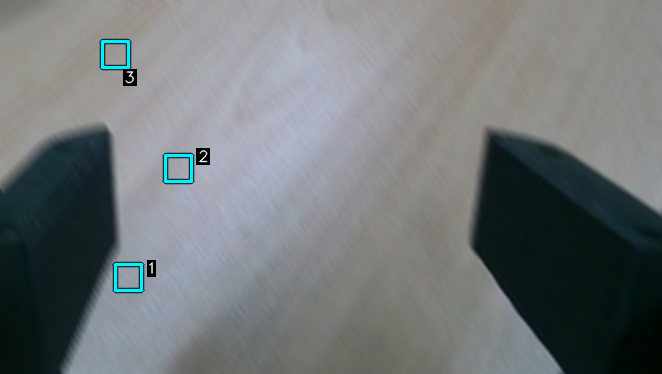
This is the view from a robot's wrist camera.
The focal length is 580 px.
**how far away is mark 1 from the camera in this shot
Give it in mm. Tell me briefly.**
I'd say 128 mm.

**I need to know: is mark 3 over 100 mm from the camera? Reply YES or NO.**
YES.

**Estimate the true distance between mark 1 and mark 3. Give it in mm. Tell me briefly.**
It's about 72 mm.

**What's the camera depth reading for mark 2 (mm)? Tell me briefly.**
Estimated at 144 mm.

